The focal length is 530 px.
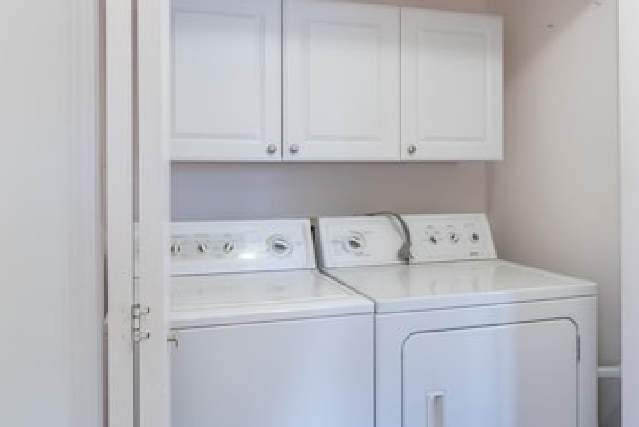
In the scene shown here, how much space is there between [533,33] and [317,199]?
1.19 meters

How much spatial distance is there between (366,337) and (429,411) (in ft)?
1.00

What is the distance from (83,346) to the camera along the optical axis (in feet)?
2.79

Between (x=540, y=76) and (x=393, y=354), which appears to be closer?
(x=393, y=354)

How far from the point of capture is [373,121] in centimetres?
208

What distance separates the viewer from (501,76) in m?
2.24

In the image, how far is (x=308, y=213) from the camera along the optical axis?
7.71 ft

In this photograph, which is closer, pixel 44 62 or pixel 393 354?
pixel 44 62

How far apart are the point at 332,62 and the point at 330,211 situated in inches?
26.8

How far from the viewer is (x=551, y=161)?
222 cm

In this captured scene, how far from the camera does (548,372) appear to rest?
1750mm

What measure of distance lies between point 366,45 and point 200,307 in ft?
3.89

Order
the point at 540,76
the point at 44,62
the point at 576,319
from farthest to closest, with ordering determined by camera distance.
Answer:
the point at 540,76 → the point at 576,319 → the point at 44,62

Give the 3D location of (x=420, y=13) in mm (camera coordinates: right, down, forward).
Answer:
(408, -810, 2096)

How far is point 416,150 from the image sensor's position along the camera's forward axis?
7.04ft

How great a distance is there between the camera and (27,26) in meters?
0.69

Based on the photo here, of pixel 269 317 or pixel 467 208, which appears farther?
pixel 467 208

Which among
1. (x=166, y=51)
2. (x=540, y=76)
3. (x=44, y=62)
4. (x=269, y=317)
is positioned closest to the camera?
(x=44, y=62)

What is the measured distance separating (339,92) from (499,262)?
39.4 inches

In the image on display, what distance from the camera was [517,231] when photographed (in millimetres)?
2420

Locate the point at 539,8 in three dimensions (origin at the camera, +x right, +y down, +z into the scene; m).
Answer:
(0.94, -0.89, 2.22)

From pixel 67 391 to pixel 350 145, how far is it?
146 cm

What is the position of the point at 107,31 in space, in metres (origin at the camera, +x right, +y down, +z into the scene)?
(-0.31, -0.27, 0.77)
